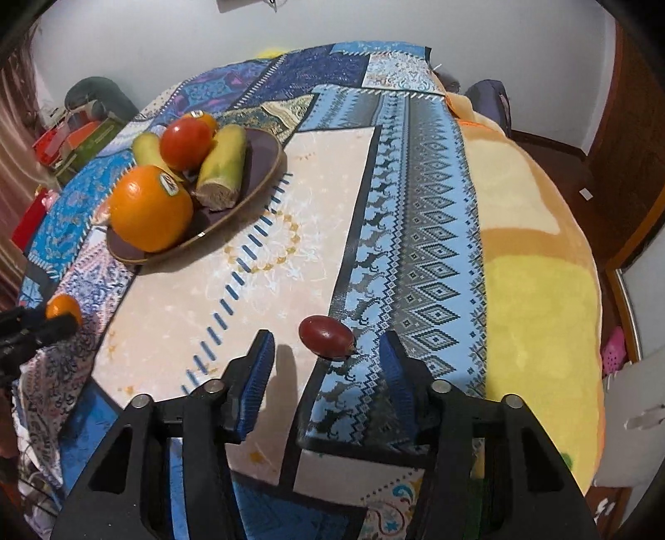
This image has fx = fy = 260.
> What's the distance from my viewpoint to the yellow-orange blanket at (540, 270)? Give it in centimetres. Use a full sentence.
The range from the camera to the yellow-orange blanket at (540, 270) is 12.8 cm.
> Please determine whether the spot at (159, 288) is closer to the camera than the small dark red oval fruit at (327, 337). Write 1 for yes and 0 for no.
0
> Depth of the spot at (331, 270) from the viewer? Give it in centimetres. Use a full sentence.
Judging by eye, the spot at (331, 270) is 15.2 cm from the camera.
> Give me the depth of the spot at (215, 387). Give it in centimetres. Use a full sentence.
The estimated depth of the spot at (215, 387) from the camera is 7.2 cm.
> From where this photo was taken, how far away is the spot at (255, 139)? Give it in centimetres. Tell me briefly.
The depth of the spot at (255, 139) is 22.8 cm.
